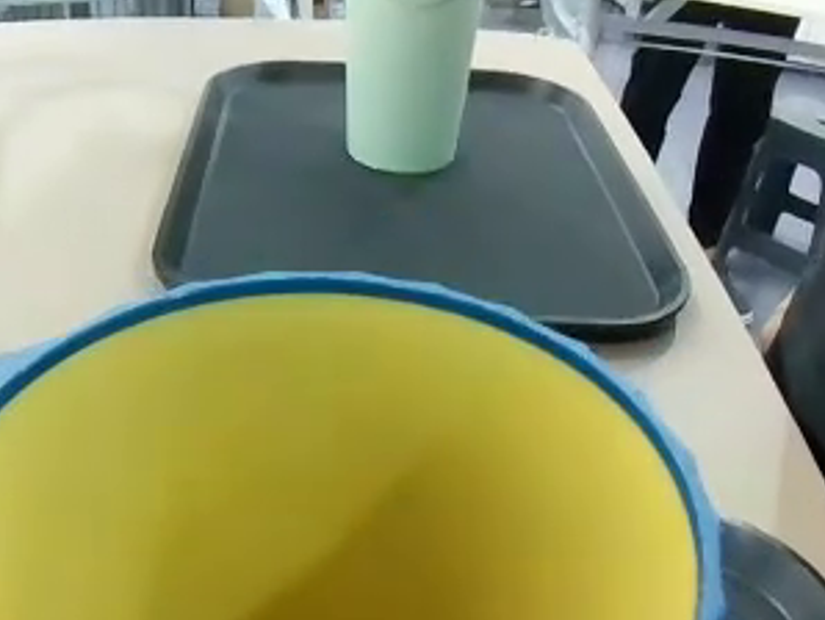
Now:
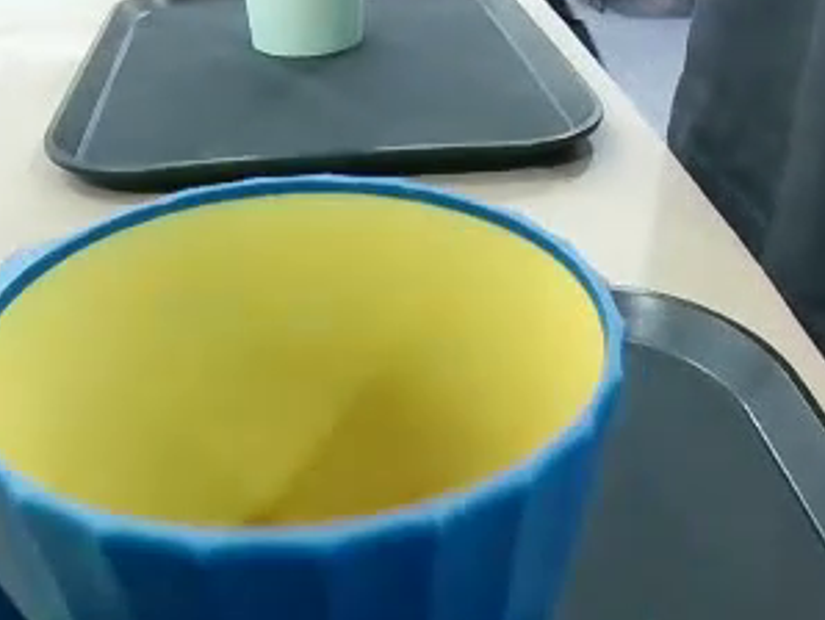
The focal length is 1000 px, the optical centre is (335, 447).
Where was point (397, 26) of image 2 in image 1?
[490, 145]
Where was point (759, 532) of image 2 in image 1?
out of view
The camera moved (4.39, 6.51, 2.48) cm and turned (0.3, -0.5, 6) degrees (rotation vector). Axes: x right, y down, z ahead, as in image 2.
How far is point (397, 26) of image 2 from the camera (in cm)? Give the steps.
Match in image 1: (490, 145)
Lens distortion: too large to triangulate
Depth by eye ≈ 59.5 cm
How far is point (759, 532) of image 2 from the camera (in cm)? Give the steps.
Match in image 1: out of view, so can't triangulate
Depth by eye ≈ 24.7 cm
